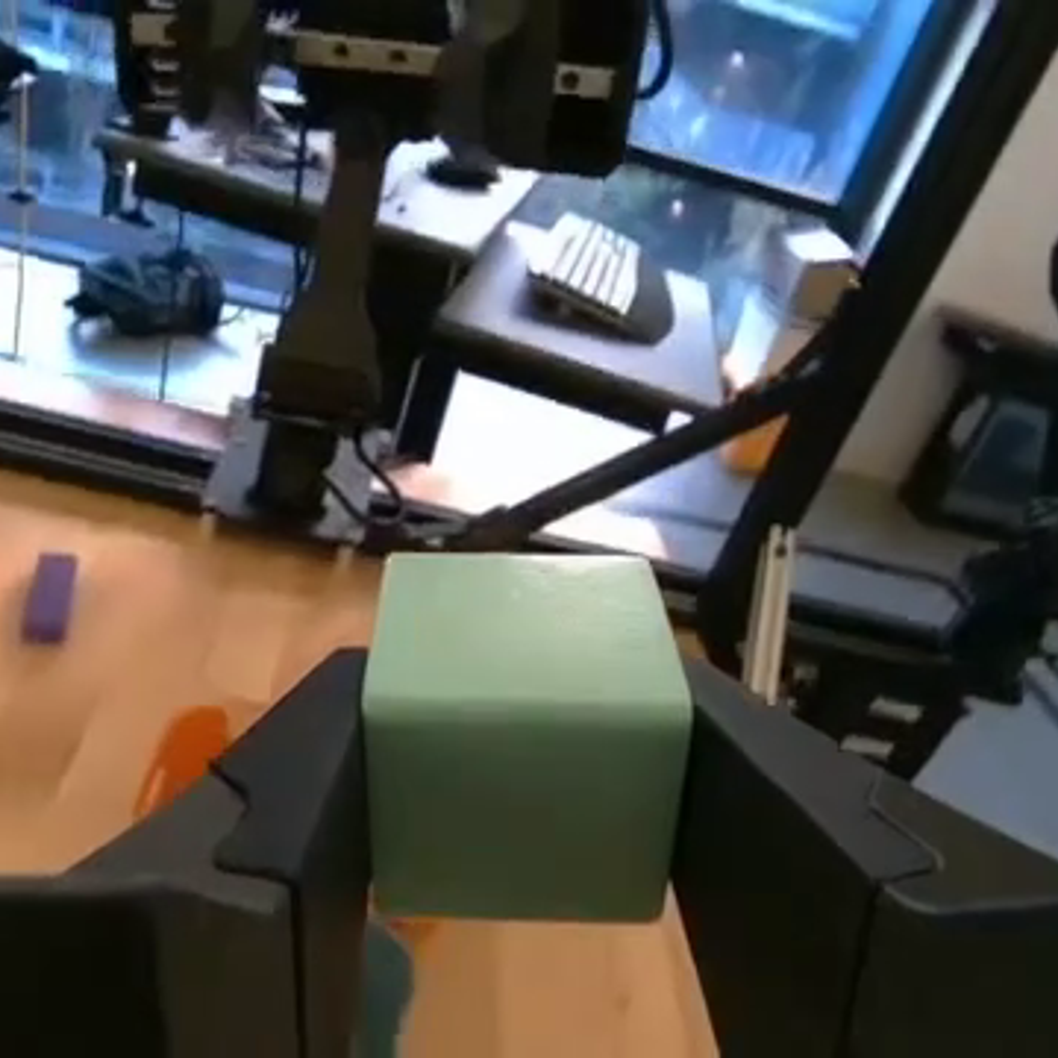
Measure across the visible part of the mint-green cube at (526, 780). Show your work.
Real size ≈ 3.9 cm
Endpoints: (526, 556), (526, 918)
Size in pixels = 918 − 556 = 362 px
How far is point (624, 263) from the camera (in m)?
1.425
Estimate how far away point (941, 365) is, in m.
3.338
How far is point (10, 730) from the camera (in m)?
0.522
